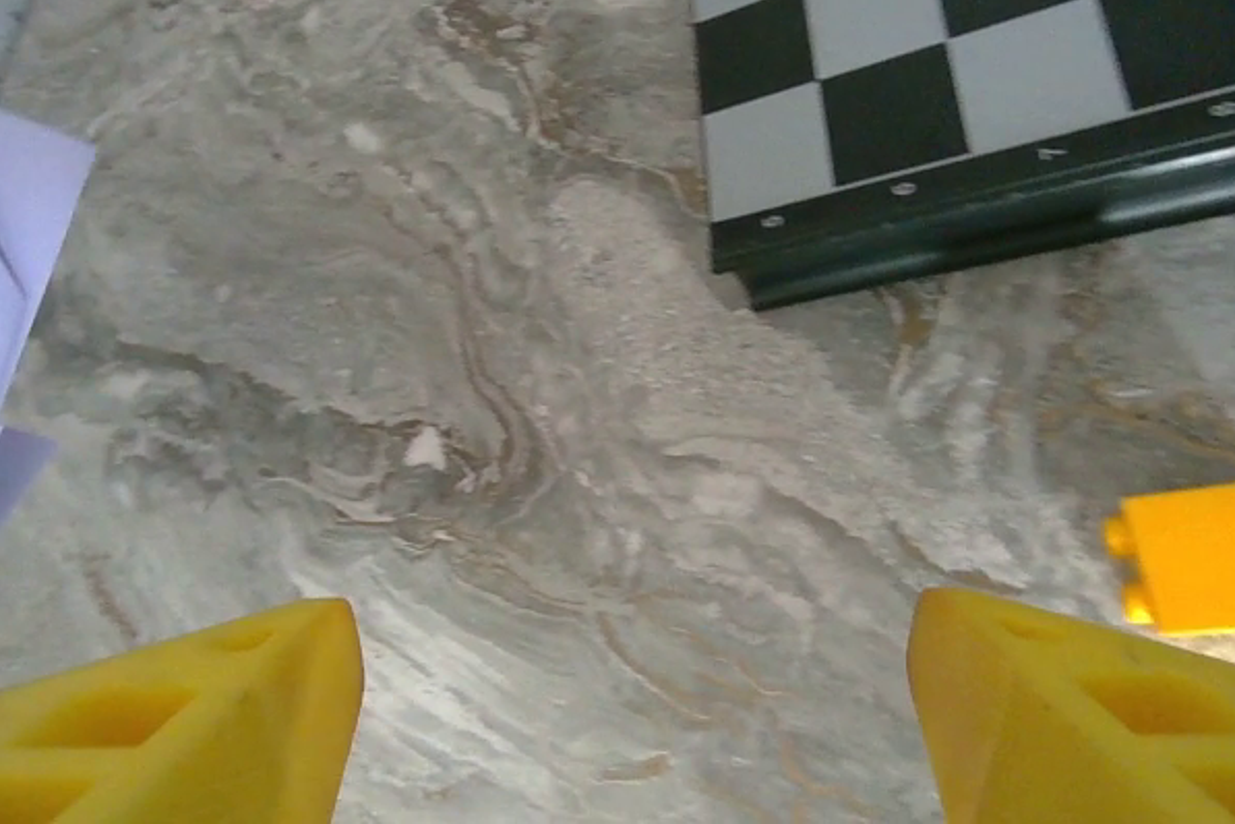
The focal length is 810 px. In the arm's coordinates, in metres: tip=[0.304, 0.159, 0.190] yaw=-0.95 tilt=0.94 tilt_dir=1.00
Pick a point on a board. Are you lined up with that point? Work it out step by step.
Board: pixel (956, 17)
Spot straight below the gripper: (907, 652)
Gap right in the image ≈ 0.049 m
Gap up in the image ≈ 0.177 m
Image right, in the arm's axes = (cos(yaw), sin(yaw)) = (cos(-0.95), sin(-0.95)) = (0.582, -0.813)
Image up, in the arm's axes = (-sin(yaw), cos(yaw)) = (0.813, 0.582)
Move = gap right · image right + gap up · image up = 0.049 · (0.582, -0.813) + 0.177 · (0.813, 0.582) = (0.172, 0.063) m
Target = tip + move = (0.304, 0.159) + (0.172, 0.063) = (0.476, 0.222) m
Distance to move = √(0.172² + 0.063²) = 0.183 m
Lined up (within 0.02 m)? 0.183 ≥ 0.02, so no
